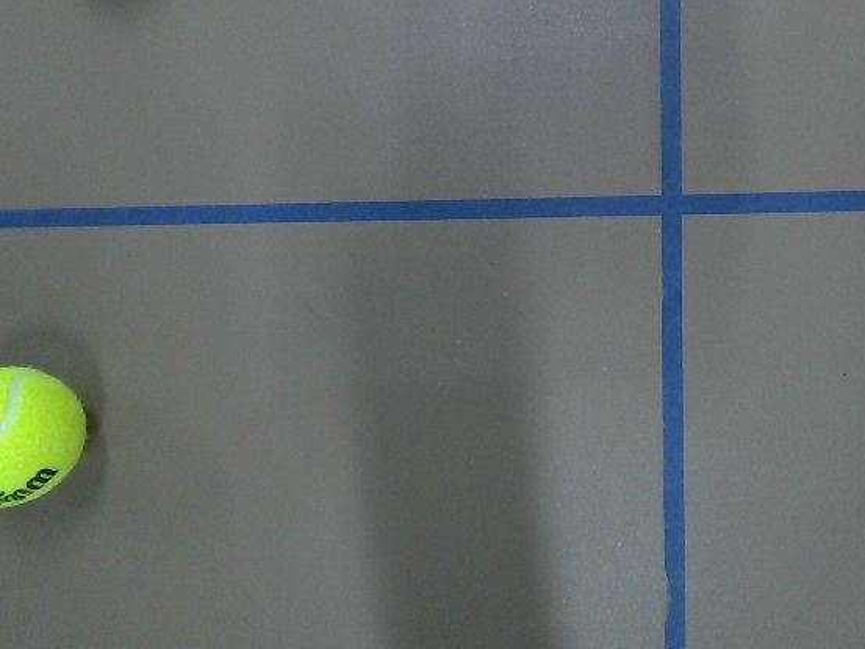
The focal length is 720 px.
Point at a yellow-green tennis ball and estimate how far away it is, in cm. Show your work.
Position in the image: (43, 421)
Opposite edges: (43, 372), (43, 494)
Apparent size = 494 − 372 = 122 px
Actual size ≈ 5.9 cm
Depth = focal length × actual size / apparent size = 720 × 5.9 / 122 = 34.8 cm
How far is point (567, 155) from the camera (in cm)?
36.7
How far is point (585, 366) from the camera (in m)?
0.367
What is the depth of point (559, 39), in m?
0.368
